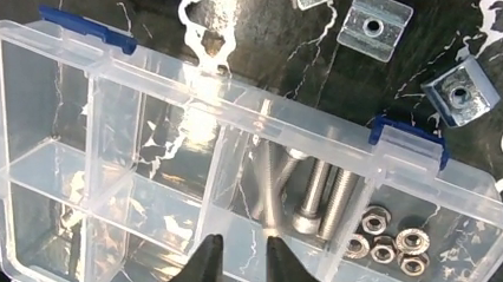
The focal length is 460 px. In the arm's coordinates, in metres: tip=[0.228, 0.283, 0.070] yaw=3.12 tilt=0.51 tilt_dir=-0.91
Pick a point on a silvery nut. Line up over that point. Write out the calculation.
Silvery nut: at (377, 217)
Going straight down, the gripper lands at: (289, 175)
Offset right in the image: about 0.038 m
Offset up in the image: about -0.013 m
Image right, in the arm's axes = (cos(yaw), sin(yaw)) = (cos(3.12), sin(3.12)) = (-1.000, 0.022)
Image up, in the arm's axes = (-sin(yaw), cos(yaw)) = (-0.022, -1.000)
Move = offset right * image right + offset up * image up = 0.038 * (-1.000, 0.022) + (-0.013) * (-0.022, -1.000) = (-0.038, 0.014) m
Goal = tip + move = (0.228, 0.283) + (-0.038, 0.014) = (0.190, 0.297) m
Length of the move = sqrt((-0.038)^2 + 0.014^2) = 0.040 m
Lined up already (within 0.02 m)? 0.040 >= 0.02, so no
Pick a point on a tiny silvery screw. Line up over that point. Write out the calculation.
Tiny silvery screw: at (306, 222)
Going straight down, the gripper lands at: (289, 175)
Offset right in the image: about 0.009 m
Offset up in the image: about -0.018 m
Image right, in the arm's axes = (cos(yaw), sin(yaw)) = (cos(3.12), sin(3.12)) = (-1.000, 0.022)
Image up, in the arm's axes = (-sin(yaw), cos(yaw)) = (-0.022, -1.000)
Move = offset right * image right + offset up * image up = 0.009 * (-1.000, 0.022) + (-0.018) * (-0.022, -1.000) = (-0.009, 0.018) m
Goal = tip + move = (0.228, 0.283) + (-0.009, 0.018) = (0.219, 0.301) m
Length of the move = sqrt((-0.009)^2 + 0.018^2) = 0.02012 m
Lined up already (within 0.02 m)? 0.02012 >= 0.02, so no
